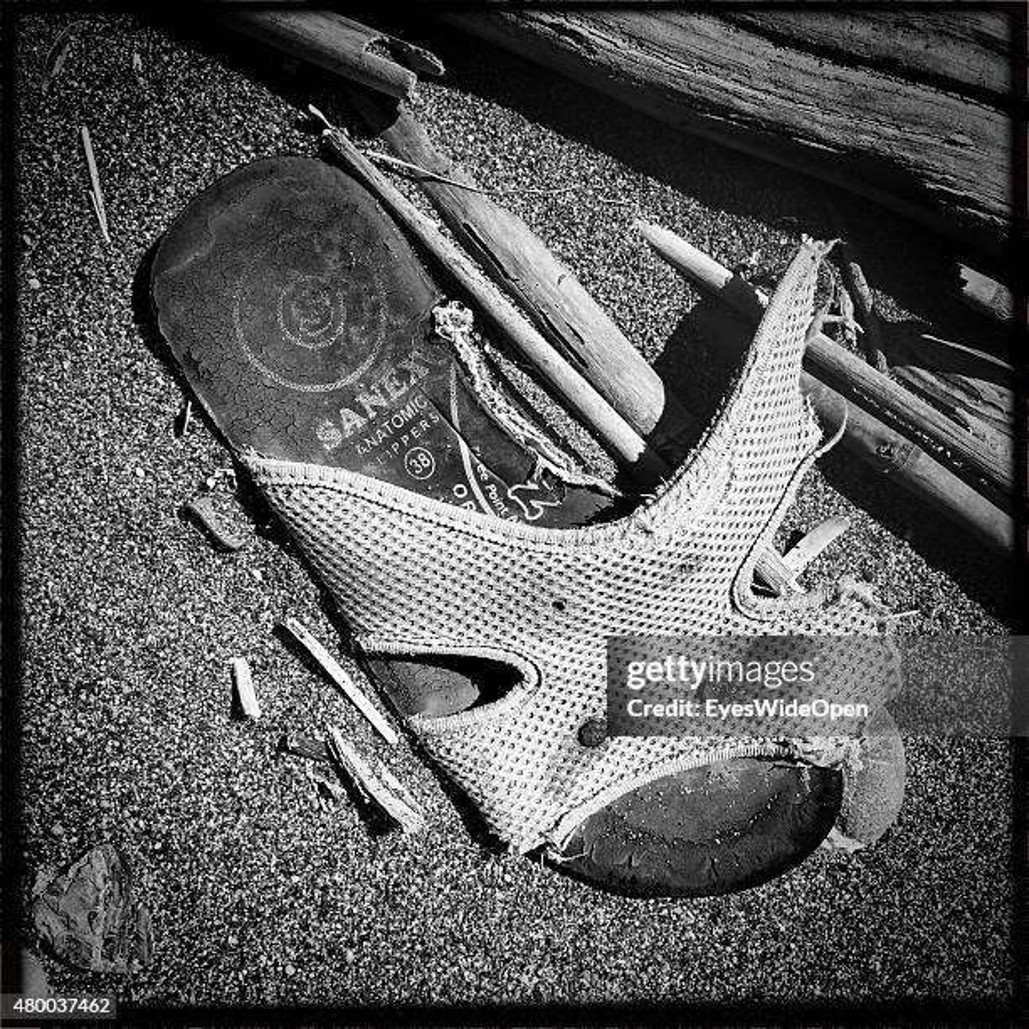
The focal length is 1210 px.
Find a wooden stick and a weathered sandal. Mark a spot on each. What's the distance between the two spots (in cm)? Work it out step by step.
Wooden stick: pixel (838, 364), depth: about 34.6 cm
Weathered sandal: pixel (501, 532), depth: about 32.5 cm
Difference in the image plane: about 10.7 cm
Depth difference = 34.6 - 32.5 = 2.1 cm
Straight-line distance = sqrt(difference in the image plane^2 + depth difference^2) = sqrt(10.7^2 + 2.1^2) = 10.9 cm
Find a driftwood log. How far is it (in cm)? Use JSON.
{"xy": [794, 100], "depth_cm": 33.3}
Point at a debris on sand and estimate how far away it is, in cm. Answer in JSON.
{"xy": [94, 915], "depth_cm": 33.5}
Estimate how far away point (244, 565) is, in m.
0.344
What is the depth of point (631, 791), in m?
0.343
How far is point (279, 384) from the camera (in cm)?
33.9
